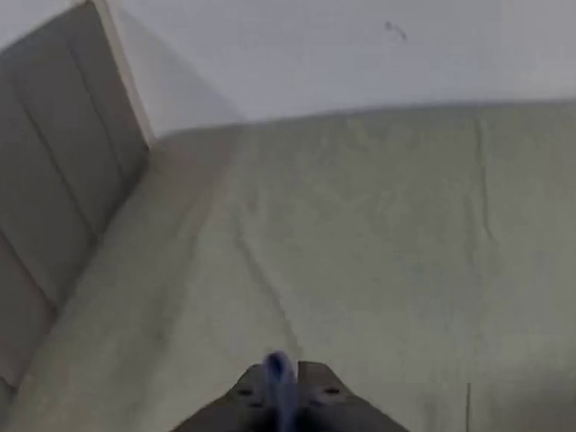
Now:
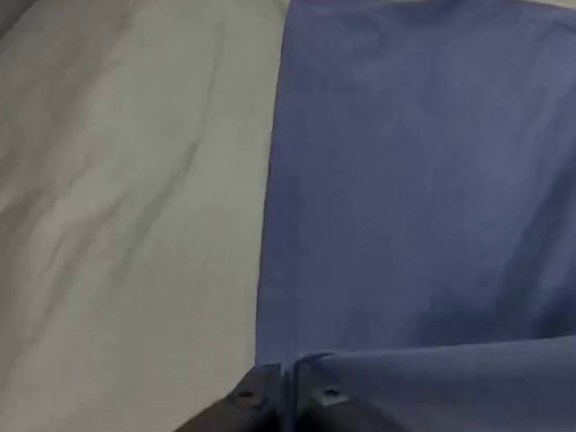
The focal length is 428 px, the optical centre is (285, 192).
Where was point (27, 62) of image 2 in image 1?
[84, 354]
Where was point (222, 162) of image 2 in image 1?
out of view
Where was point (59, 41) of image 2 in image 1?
[108, 334]
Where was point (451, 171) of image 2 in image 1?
out of view
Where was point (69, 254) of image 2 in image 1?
out of view
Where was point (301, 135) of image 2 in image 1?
out of view
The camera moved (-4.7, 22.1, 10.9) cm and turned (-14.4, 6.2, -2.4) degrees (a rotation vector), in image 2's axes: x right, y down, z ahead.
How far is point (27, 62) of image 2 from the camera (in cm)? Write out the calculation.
Match in image 1: (84, 354)
Lens distortion: too large to triangulate
Depth ≈ 40.8 cm
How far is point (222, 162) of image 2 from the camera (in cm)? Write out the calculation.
Match in image 1: out of view, so can't triangulate
Depth ≈ 28.9 cm
